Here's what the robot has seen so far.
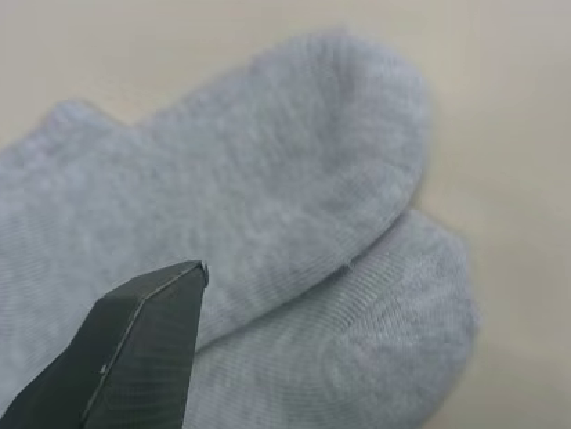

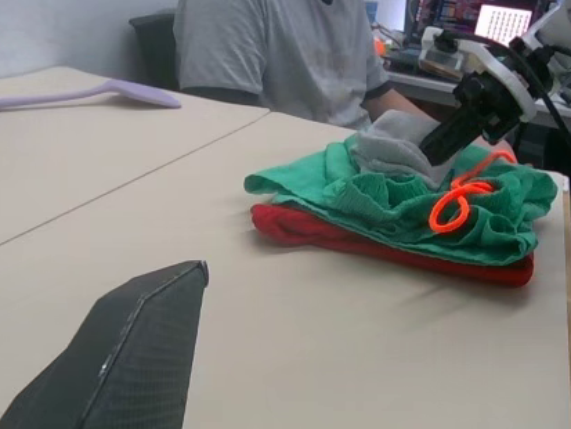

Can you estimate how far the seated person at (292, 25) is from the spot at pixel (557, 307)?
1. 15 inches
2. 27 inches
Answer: 2. 27 inches
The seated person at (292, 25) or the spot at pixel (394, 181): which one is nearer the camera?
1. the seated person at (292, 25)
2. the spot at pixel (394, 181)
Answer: 2. the spot at pixel (394, 181)
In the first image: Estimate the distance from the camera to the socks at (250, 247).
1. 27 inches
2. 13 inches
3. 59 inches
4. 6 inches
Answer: 4. 6 inches
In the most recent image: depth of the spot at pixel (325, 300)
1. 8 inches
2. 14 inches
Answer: 2. 14 inches
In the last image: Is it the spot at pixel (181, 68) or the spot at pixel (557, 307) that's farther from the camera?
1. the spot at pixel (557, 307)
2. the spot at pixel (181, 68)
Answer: 2. the spot at pixel (181, 68)
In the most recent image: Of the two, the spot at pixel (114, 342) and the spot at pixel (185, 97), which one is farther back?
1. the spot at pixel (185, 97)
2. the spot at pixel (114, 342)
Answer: 1. the spot at pixel (185, 97)
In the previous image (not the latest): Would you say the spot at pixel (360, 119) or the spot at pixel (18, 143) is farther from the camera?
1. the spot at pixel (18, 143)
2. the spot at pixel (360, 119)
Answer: 1. the spot at pixel (18, 143)
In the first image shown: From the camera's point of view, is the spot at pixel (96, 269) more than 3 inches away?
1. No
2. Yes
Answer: 2. Yes
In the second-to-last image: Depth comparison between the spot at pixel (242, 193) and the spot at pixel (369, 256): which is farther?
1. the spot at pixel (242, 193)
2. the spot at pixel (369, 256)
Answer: 1. the spot at pixel (242, 193)
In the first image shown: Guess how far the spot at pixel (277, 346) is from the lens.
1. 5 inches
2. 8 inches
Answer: 1. 5 inches
